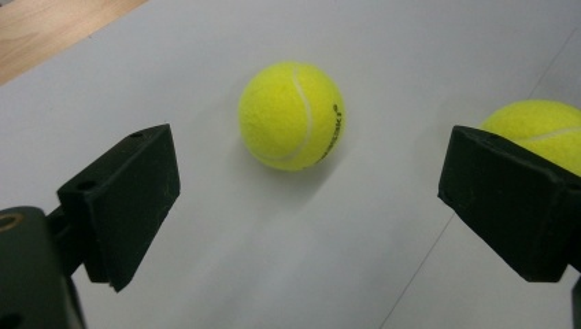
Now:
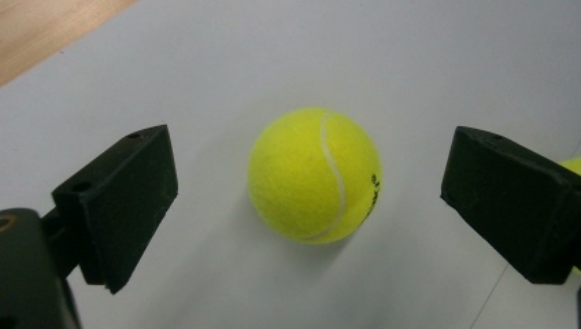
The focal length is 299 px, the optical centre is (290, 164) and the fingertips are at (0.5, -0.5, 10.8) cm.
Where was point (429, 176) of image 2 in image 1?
[393, 123]
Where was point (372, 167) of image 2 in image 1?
[335, 101]
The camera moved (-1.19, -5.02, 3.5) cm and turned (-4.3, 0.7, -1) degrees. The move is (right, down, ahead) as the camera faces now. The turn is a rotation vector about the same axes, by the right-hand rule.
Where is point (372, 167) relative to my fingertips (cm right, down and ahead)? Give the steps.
Match in image 1: (335, 101)
Lens distortion: small
Without the rotation = (335, 101) rotated by (4.3, -0.7, 1) degrees = (333, 78)
Disparity in y = 78 - 167 = -89 px
Pixels from centre = 78 - 164 = -86 px
Depth = (focal length * move down - pixels from centre * move ahead) / disparity = (299 * (-5.02) - (-86) * 3.5) / (-89) = (-1500.98 - (-301)) / (-89) = -1199.98 / (-89) = 13.5 cm
Right of the camera = (x - centre x) * depth / focal length = (372 - 290) * 13.5 / 299 = 3.7 cm
Down from the camera = (y - centre y) * depth / focal length = (167 - 164) * 13.5 / 299 = 0.1 cm
Offset = (right, down, depth) - fingertips = (3.7, 0.1, 13.5) - (0.5, -0.5, 10.8) = (3.2, 0.6, 2.7) cm
Would the fingertips close on that exact spot? no
